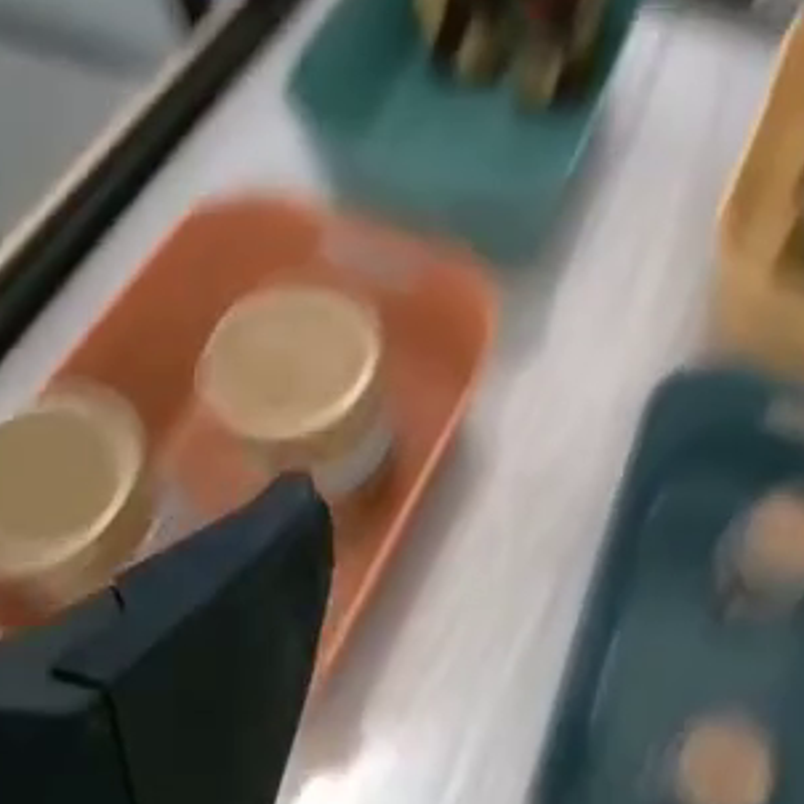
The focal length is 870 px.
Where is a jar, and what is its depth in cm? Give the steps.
Position in the image: (291, 360)
Edge pixels: (205, 405), (379, 386)
Span in pixels = √((379 - 205)² + (405 - 386)²) = 175 px
True span ≈ 5.6 cm
Depth = focal length × true span / span in pixels = 870 × 5.6 / 175 = 27.8 cm
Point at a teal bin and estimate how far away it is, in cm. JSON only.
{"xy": [475, 147], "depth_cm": 49.7}
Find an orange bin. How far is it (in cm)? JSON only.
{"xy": [256, 240], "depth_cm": 38.1}
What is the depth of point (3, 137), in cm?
160.0
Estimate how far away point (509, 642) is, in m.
0.357
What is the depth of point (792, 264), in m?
0.429
